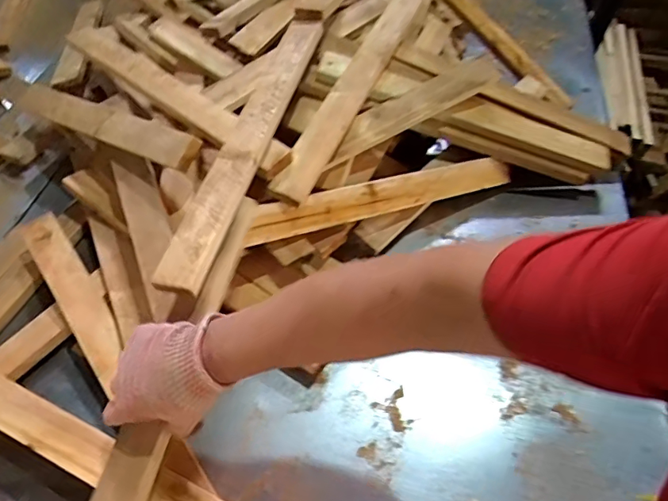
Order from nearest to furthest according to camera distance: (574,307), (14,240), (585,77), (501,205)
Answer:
1. (574,307)
2. (14,240)
3. (501,205)
4. (585,77)

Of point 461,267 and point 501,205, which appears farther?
point 501,205

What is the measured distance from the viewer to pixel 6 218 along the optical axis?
85.9 centimetres

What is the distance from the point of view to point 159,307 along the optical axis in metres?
0.601

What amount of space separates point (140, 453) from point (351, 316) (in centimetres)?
28.2

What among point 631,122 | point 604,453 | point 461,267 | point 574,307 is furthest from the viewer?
point 631,122

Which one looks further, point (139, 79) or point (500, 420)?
point (139, 79)

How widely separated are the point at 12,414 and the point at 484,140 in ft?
2.633

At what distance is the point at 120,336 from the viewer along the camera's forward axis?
0.651 meters

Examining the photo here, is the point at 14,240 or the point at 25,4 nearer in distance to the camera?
the point at 14,240

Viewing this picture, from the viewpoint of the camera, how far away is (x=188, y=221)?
0.579 m

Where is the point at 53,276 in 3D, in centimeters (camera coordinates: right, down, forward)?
(-40.2, 3.7, 70.5)

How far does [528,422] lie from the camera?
63.2cm

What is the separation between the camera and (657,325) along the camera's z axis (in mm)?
252

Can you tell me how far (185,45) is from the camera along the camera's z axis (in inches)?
33.66

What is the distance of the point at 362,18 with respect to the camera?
0.961m

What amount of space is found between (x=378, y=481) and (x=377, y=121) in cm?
53.2

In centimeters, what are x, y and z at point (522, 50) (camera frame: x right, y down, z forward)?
(44.4, -47.2, 115.9)

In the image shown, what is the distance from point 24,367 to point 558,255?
0.668m

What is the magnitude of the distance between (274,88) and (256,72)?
0.088 metres

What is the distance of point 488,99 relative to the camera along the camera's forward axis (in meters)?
0.888

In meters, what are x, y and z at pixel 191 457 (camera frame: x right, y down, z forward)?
(-0.171, 0.250, 0.592)

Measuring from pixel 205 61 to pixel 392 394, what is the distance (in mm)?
630
